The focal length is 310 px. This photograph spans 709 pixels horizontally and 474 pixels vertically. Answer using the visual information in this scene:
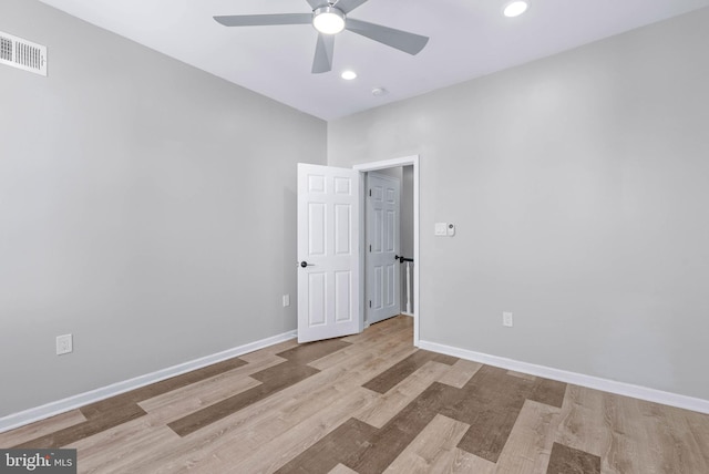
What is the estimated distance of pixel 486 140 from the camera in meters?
3.07

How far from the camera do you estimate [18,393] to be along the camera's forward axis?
2.05 m

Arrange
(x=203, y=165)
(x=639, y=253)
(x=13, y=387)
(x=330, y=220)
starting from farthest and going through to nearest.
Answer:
(x=330, y=220) → (x=203, y=165) → (x=639, y=253) → (x=13, y=387)

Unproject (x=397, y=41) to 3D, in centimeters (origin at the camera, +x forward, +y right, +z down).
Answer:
(197, 27, -123)

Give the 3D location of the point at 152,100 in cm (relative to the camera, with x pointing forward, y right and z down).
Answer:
(266, -172, -116)

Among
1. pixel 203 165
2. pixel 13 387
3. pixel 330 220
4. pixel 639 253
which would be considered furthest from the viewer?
pixel 330 220

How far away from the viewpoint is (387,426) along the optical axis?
2.03 m

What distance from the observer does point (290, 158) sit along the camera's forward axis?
12.5 feet

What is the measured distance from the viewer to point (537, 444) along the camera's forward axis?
6.09 ft

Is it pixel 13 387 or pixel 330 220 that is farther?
pixel 330 220

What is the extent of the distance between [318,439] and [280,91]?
3.25 metres

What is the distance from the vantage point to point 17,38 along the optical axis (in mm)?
2057

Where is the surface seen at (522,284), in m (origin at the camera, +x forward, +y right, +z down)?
(2.89, 1.55, 0.43)

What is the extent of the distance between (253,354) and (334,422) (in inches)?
59.5

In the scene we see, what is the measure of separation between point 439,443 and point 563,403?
1121mm

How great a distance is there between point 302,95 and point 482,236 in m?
2.46

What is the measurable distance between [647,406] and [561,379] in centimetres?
54

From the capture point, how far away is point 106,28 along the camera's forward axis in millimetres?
2398

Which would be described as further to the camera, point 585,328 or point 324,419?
point 585,328

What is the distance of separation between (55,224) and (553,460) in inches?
137

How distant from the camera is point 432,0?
210 cm

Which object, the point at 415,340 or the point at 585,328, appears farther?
the point at 415,340

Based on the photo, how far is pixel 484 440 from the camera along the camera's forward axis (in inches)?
74.9
